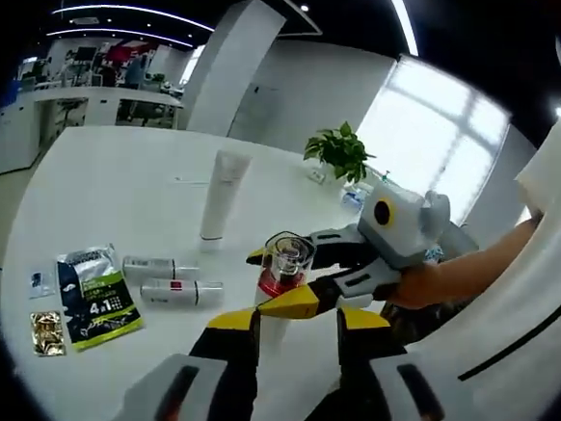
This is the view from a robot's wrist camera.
(1) the depth at the point at column 310, row 369? Answer in a sentence.
Solution: The estimated depth of the point at column 310, row 369 from the camera is 22.1 centimetres.
(2) More than 300 centimetres between the camera and the point at column 384, row 75?
Solution: no
(3) Depth ordering question: the point at column 250, row 323 in front of the point at column 449, row 220 relative to the camera?
Solution: yes
(4) the depth at the point at column 267, row 120? Answer in a sentence.
Solution: The photo places the point at column 267, row 120 at a depth of 313.4 centimetres.
